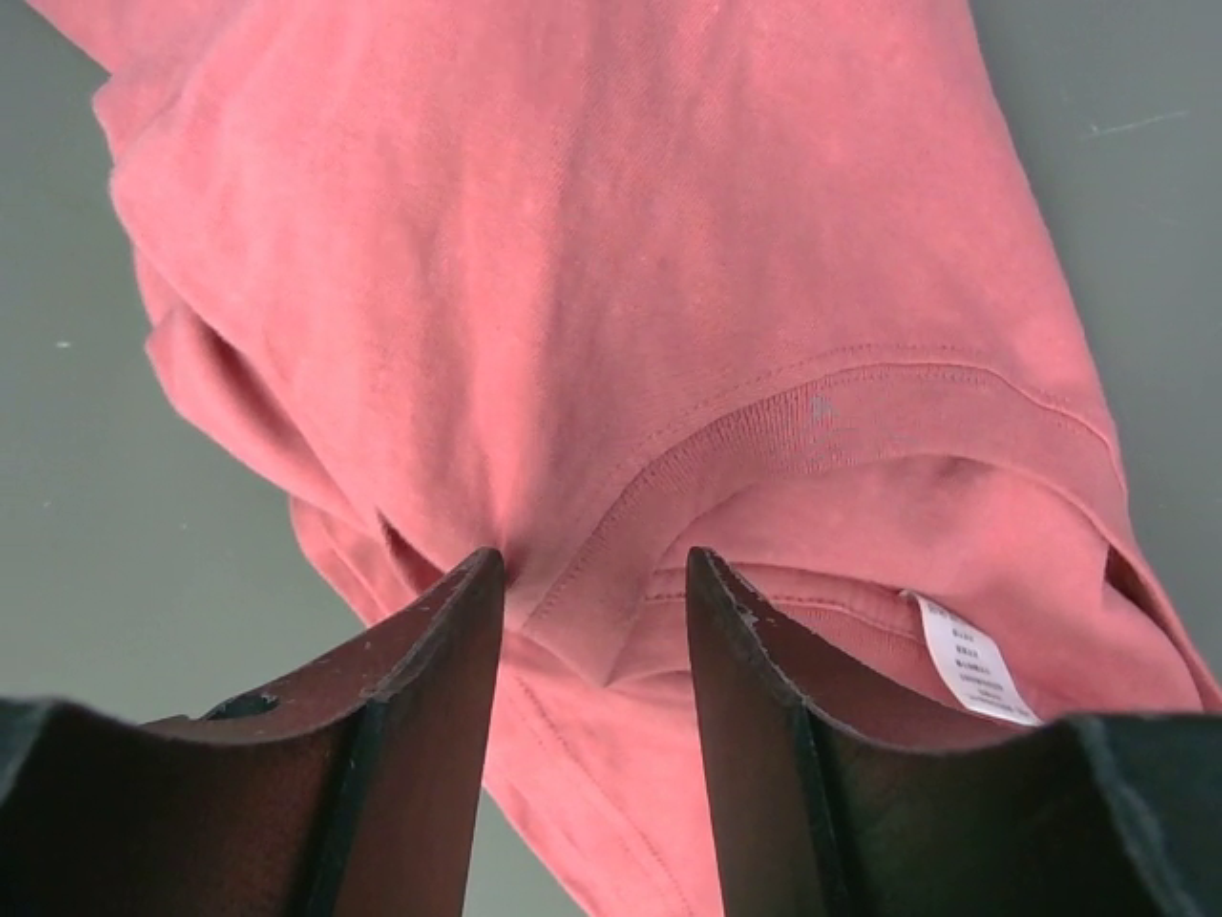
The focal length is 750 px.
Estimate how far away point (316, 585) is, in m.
0.229
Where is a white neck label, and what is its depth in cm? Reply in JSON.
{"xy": [965, 654], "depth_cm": 17.4}
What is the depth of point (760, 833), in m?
0.080
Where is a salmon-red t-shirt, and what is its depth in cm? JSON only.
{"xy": [592, 287], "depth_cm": 14.7}
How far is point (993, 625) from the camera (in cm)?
17.8
